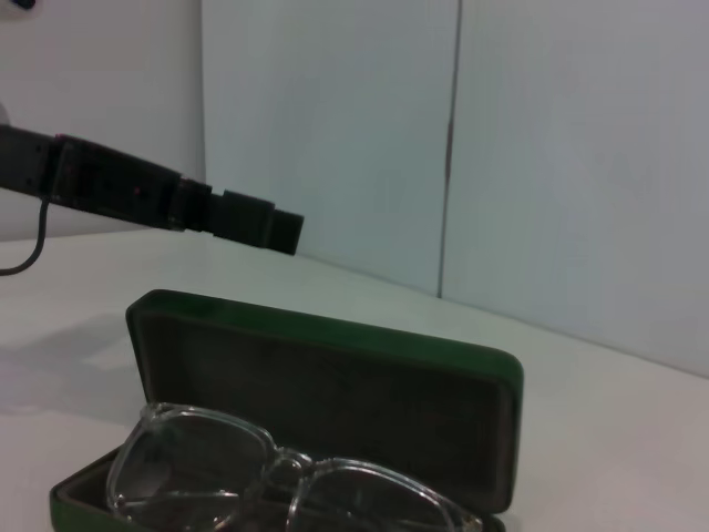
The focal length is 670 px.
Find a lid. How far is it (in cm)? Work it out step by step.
Pixel: (197, 338)
Endpoints: (139, 366), (518, 436)
Apparent span = sqrt((518 - 139)^2 + (436 - 366)^2) = 385 px
True span: about 15.8 cm
Depth = focal length * true span / apparent span = 670 * 15.8 / 385 = 27.5 cm
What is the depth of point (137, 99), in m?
0.75
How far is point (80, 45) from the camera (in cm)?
69.0
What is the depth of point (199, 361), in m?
0.27
